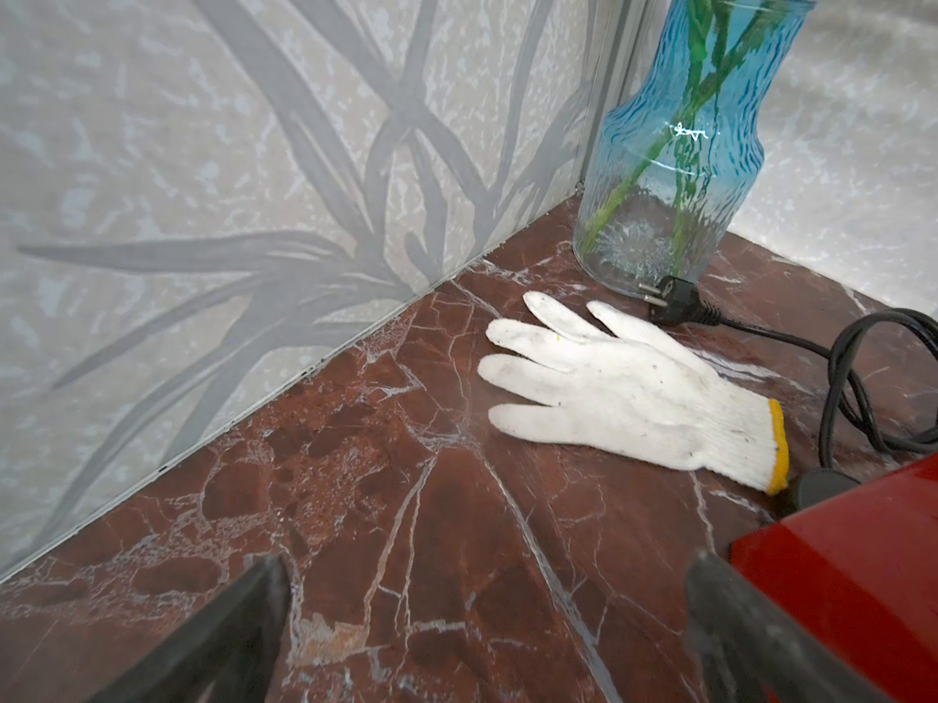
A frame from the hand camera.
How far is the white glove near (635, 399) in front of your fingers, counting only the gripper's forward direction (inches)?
6.6 in

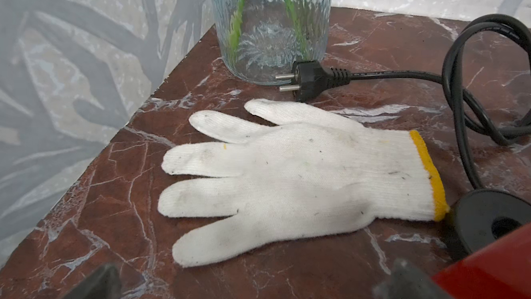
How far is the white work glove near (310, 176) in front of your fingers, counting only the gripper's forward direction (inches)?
4.1 in

